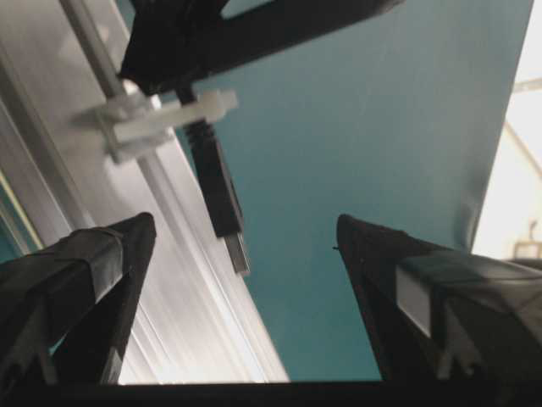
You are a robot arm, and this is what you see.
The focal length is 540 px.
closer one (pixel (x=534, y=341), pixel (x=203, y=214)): Pixel (x=534, y=341).
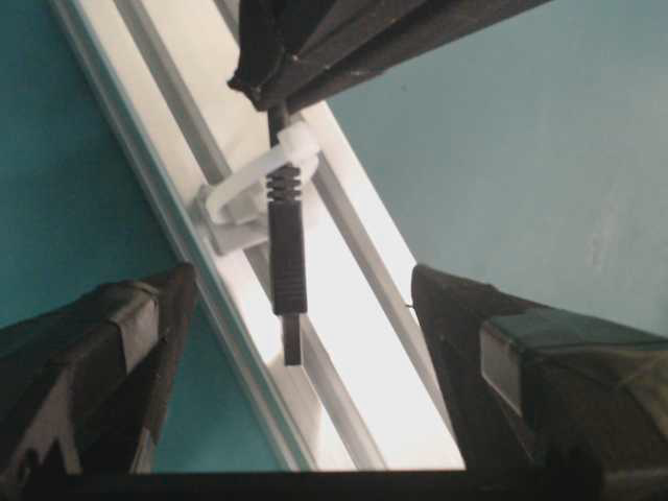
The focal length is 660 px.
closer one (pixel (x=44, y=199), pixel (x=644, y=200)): Pixel (x=44, y=199).
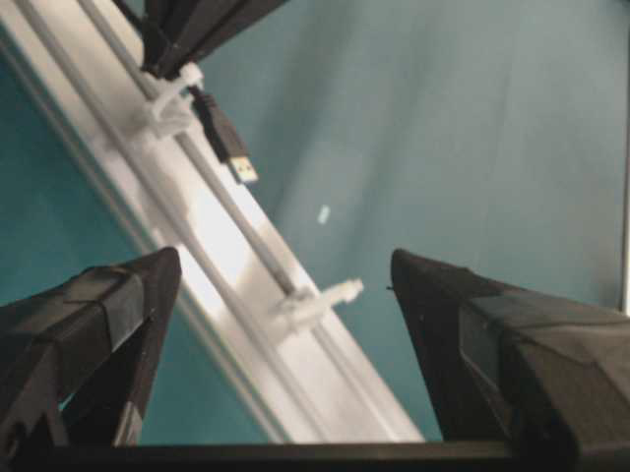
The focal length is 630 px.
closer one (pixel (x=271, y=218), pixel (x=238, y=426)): Pixel (x=238, y=426).
